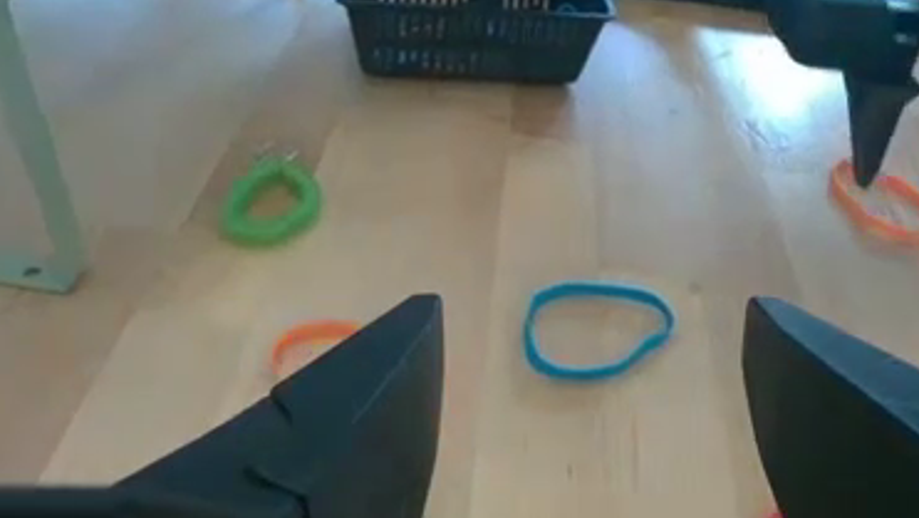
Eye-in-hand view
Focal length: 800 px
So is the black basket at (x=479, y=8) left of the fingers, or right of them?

Left

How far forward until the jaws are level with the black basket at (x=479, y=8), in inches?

13.9 in

